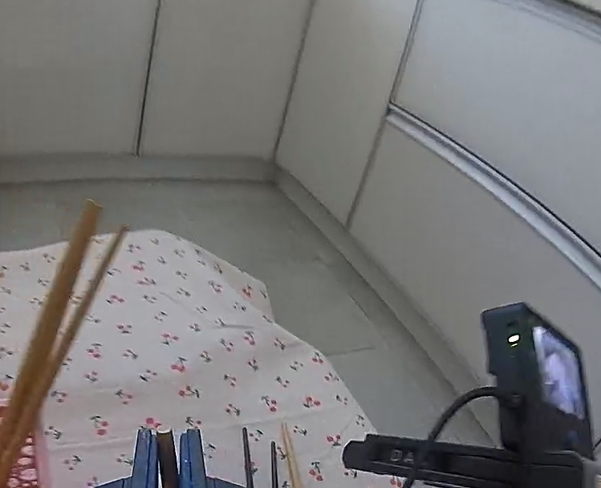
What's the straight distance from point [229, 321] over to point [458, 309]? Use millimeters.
559 mm
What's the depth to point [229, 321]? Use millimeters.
489 mm
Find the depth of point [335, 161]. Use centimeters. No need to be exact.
121 cm
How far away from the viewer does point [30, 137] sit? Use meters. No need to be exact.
1.06 m
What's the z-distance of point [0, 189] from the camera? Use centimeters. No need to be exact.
108 cm
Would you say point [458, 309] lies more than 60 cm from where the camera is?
Yes
